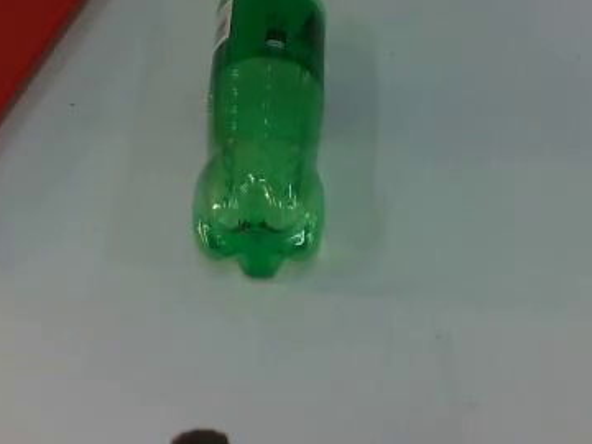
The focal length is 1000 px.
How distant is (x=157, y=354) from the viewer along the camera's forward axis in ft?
1.491

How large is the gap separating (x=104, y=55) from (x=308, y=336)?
0.755 ft

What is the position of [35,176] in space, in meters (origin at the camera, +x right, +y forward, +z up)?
(-0.137, 0.525, 0.024)

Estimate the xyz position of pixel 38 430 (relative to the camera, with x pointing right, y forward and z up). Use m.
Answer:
(-0.110, 0.429, -0.089)

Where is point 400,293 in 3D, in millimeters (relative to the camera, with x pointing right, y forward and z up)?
(50, 478, -34)

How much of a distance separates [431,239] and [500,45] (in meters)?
0.158

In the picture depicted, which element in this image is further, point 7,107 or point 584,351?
point 7,107

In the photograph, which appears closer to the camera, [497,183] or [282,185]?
[282,185]

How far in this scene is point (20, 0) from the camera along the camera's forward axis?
613 millimetres

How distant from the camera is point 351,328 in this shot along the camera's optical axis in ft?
1.525

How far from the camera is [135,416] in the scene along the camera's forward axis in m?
0.433

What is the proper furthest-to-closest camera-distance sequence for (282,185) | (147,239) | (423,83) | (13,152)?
(423,83) → (13,152) → (147,239) → (282,185)

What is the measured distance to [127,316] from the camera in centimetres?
46.7

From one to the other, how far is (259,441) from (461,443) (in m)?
0.086

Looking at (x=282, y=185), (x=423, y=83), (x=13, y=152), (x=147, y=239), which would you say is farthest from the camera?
(x=423, y=83)

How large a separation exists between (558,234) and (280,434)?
0.177 metres

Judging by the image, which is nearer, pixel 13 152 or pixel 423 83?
pixel 13 152

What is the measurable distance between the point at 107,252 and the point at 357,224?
0.412 ft

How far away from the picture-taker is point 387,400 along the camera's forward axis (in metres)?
0.440

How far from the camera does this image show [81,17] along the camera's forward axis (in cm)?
61.1

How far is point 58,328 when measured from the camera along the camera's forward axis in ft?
1.519

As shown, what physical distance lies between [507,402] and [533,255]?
0.085m

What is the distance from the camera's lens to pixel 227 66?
500mm
